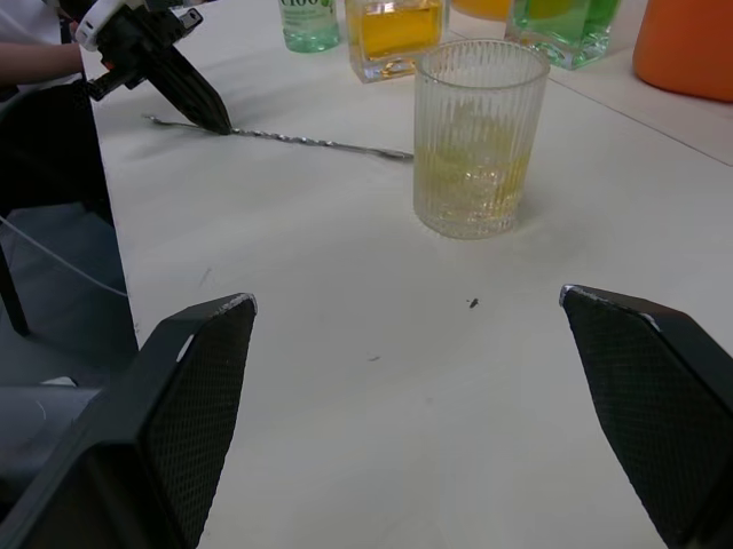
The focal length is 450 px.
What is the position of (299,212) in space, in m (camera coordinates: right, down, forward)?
(-0.044, -0.040, 0.300)

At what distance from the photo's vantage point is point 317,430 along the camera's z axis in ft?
0.631

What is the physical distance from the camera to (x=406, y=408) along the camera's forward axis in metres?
0.198

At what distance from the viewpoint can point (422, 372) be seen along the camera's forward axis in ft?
0.690

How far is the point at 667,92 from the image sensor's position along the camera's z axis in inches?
15.53

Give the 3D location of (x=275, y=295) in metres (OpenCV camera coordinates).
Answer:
(-0.049, 0.013, 0.249)

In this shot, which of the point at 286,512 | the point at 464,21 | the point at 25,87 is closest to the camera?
the point at 286,512

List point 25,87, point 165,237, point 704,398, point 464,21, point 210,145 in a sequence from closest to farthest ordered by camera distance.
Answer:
point 704,398
point 165,237
point 210,145
point 464,21
point 25,87

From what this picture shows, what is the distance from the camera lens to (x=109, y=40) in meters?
0.322

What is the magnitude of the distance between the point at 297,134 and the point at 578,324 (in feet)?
1.041

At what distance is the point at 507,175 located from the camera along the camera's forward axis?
9.82 inches

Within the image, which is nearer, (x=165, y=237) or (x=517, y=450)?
(x=517, y=450)

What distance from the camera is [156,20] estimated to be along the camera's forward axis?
1.069 feet

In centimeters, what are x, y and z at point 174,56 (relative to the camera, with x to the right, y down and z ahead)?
(-14.7, -16.7, 34.5)

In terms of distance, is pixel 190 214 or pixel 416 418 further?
pixel 190 214

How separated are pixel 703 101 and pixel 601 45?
11.5cm

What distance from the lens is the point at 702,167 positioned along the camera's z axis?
1.024ft

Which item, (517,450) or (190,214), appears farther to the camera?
(190,214)

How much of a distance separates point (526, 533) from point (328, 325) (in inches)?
4.93

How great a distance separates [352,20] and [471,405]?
374 mm

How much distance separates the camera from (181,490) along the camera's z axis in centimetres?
6.5

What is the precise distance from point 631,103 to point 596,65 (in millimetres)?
81

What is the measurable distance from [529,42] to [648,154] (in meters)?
0.195
